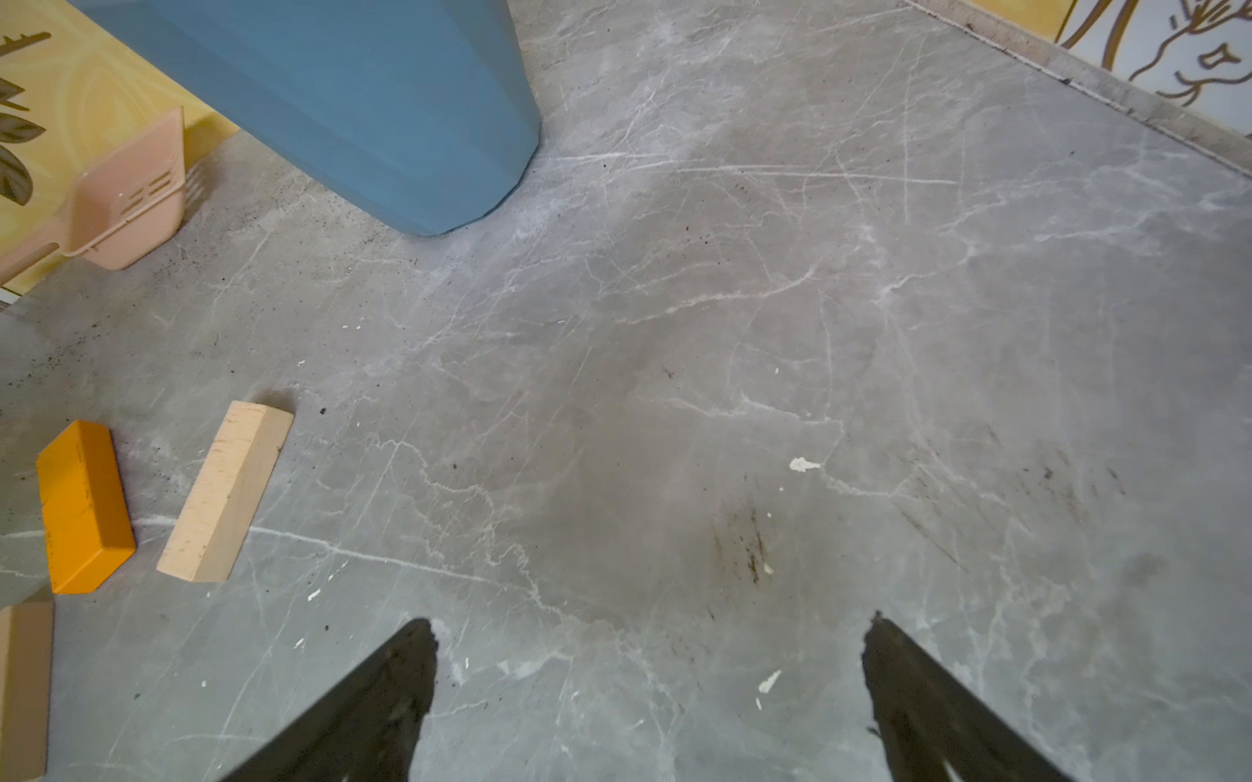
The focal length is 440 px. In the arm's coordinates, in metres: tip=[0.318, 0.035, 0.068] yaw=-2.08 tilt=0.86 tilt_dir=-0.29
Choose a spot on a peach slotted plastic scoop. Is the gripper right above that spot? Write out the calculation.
Peach slotted plastic scoop: at (119, 213)
Spot straight below the gripper: (686, 619)
Error right in the image ≈ -0.375 m
Error up in the image ≈ 0.222 m
Image right, in the arm's axes = (cos(yaw), sin(yaw)) = (cos(-2.08), sin(-2.08)) = (-0.487, -0.873)
Image up, in the arm's axes = (-sin(yaw), cos(yaw)) = (0.873, -0.487)
Move = error right × image right + error up × image up = -0.375 × (-0.487, -0.873) + 0.222 × (0.873, -0.487) = (0.376, 0.219) m
New position = tip + move = (0.318, 0.035) + (0.376, 0.219) = (0.694, 0.254) m
Distance to move = √(0.376² + 0.219²) = 0.435 m
Lined up (within 0.02 m)? 0.435 ≥ 0.02, so no
